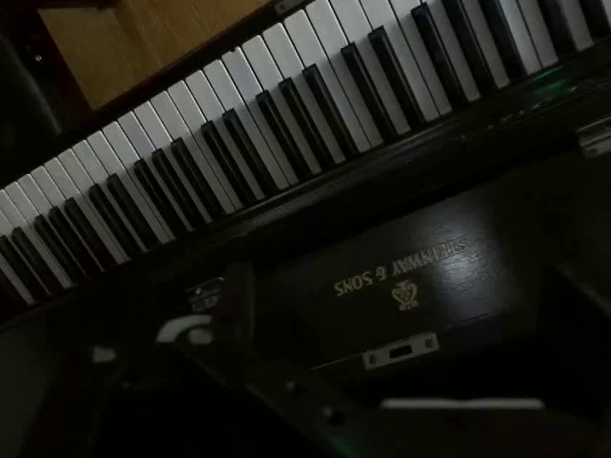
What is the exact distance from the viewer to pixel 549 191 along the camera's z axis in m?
0.40

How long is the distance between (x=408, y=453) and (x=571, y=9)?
482 millimetres

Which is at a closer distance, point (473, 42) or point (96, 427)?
point (96, 427)

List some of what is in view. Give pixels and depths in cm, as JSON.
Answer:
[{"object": "lid", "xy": [495, 288], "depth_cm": 38.5}]

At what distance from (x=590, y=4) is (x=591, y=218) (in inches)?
7.77

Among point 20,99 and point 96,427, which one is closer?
point 96,427

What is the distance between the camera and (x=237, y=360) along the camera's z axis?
0.11 meters

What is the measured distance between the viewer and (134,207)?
615 millimetres

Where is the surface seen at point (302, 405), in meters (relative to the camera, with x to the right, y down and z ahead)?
(-0.001, 0.029, 0.088)

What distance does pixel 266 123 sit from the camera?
546 mm

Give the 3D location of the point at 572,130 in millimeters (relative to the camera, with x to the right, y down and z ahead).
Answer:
(198, -73, 404)

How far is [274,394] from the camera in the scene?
0.296ft

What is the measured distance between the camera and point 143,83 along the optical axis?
1.893ft

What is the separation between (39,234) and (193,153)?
243 millimetres

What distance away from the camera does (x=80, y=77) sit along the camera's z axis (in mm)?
1395

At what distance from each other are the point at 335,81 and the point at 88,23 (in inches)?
42.18

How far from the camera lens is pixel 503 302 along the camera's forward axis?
37.8cm

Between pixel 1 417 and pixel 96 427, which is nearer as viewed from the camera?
pixel 96 427
